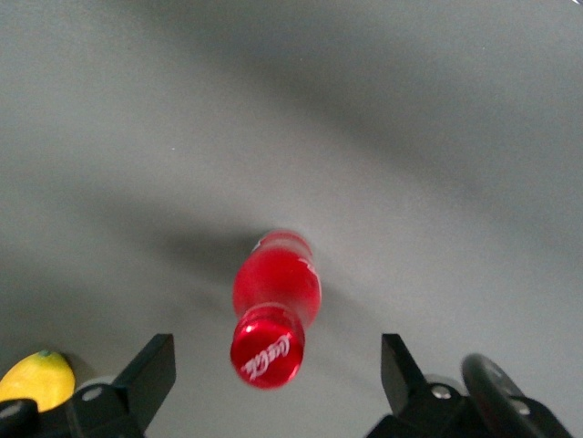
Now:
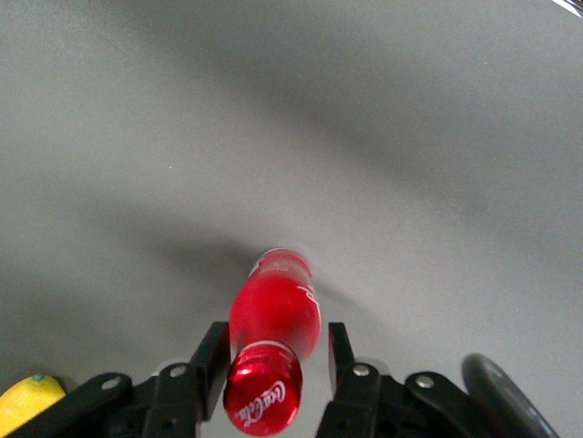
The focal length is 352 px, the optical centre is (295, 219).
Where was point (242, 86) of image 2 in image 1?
[244, 69]
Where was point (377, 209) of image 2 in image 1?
[376, 191]
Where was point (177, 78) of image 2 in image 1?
[180, 61]
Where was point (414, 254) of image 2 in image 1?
[412, 235]
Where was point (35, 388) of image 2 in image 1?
[42, 362]
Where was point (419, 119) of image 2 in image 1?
[418, 103]
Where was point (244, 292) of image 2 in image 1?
[247, 263]
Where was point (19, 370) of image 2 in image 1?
[26, 347]
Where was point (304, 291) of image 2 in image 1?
[305, 263]
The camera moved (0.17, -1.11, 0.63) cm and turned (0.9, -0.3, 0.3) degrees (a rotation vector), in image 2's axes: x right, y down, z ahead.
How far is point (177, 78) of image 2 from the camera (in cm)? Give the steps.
Match in image 1: (180, 61)
Lens distortion: small
Without the rotation = (180, 61) rotated by (-0.9, 0.3, -0.3) degrees = (182, 68)
Disparity in y = 68 − 78 = -10 px
Pixels from centre = 68 − 219 = -151 px
Depth = (focal length × move down − pixels from centre × move ahead) / disparity = (352 × (-1.11) − (-151) × 0.63) / (-10) = (-390.72 − (-95.13)) / (-10) = -295.59 / (-10) = 29.6 cm
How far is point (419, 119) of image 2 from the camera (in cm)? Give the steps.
Match in image 1: (418, 103)
Lens distortion: small
Without the rotation = (418, 103) rotated by (-0.9, 0.3, -0.3) degrees = (419, 108)
Disparity in y = 108 − 119 = -11 px
Pixels from centre = 108 − 219 = -111 px
Depth = (focal length × move down − pixels from centre × move ahead) / disparity = (352 × (-1.11) − (-111) × 0.63) / (-11) = (-390.72 − (-69.93)) / (-11) = -320.79 / (-11) = 29.2 cm
